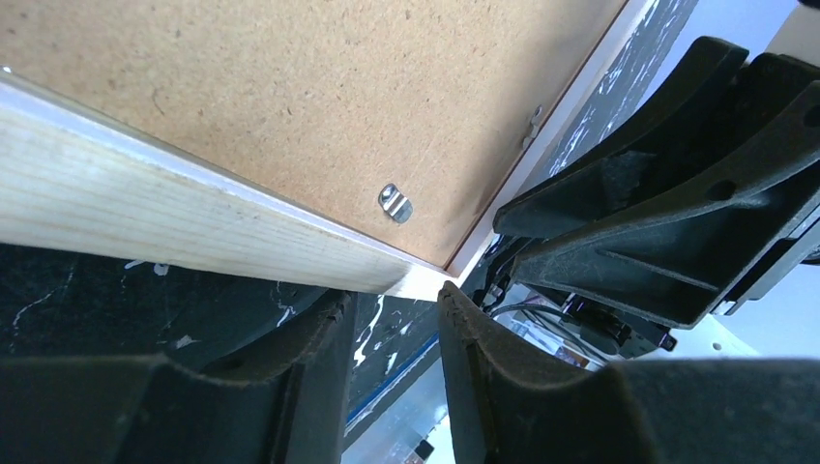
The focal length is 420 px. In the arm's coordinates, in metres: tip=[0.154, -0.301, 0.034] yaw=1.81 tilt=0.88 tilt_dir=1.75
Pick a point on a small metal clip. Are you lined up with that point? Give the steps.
Small metal clip: at (394, 202)
Spot straight below the gripper: (387, 279)
Error right in the image: about 0.012 m
Error up in the image: about 0.026 m
Image right, in the arm's axes = (cos(yaw), sin(yaw)) = (cos(1.81), sin(1.81)) = (-0.237, 0.972)
Image up, in the arm's axes = (-sin(yaw), cos(yaw)) = (-0.972, -0.237)
Move = error right * image right + error up * image up = 0.012 * (-0.237, 0.972) + 0.026 * (-0.972, -0.237) = (-0.028, 0.006) m
New position = tip + move = (0.154, -0.301) + (-0.028, 0.006) = (0.126, -0.295) m
Distance to move = sqrt((-0.028)^2 + 0.006^2) = 0.029 m
Lined up (within 0.02 m)? 0.029 >= 0.02, so no
